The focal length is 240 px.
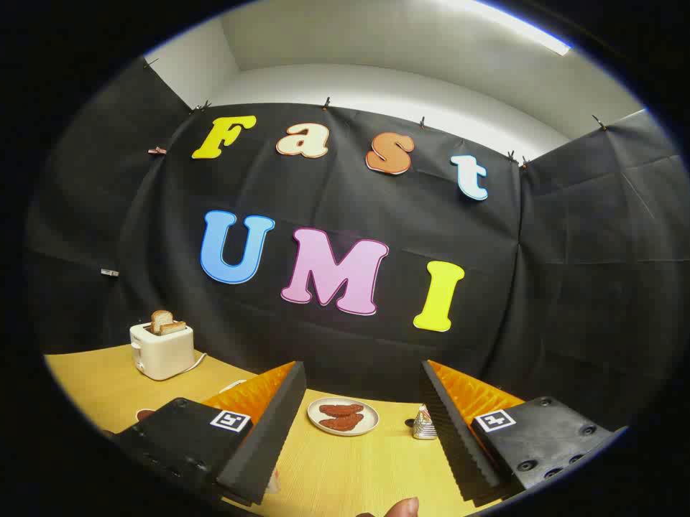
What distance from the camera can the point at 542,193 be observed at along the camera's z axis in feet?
2.416

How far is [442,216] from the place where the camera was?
83.2cm

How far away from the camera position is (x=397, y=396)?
736mm

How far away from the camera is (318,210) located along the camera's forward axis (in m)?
0.843

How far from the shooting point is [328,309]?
789 mm

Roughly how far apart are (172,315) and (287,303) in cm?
56.8

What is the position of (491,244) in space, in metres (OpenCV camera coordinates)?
(0.584, -0.071, 0.811)

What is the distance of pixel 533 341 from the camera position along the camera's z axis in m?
0.606

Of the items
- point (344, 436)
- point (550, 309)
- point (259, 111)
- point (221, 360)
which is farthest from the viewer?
point (259, 111)

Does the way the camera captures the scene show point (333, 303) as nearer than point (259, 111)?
Yes

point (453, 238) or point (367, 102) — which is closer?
point (453, 238)

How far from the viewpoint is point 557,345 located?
50.4 cm

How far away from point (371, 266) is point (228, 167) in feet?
2.599

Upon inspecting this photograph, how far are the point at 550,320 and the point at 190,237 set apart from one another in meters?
1.460

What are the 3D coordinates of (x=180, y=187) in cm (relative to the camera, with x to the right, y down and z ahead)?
(-80.0, -39.5, 88.2)

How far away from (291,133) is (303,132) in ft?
0.182

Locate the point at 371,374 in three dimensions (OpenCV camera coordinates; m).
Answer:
(0.086, 0.480, 0.752)

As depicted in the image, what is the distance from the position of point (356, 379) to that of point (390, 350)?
18.0cm

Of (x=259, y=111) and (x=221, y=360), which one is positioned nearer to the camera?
(x=221, y=360)

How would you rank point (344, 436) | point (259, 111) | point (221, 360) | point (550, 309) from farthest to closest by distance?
point (259, 111)
point (221, 360)
point (550, 309)
point (344, 436)

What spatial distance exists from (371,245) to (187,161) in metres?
1.054

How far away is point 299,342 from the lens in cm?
77.4

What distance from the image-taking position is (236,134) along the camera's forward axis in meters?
0.911
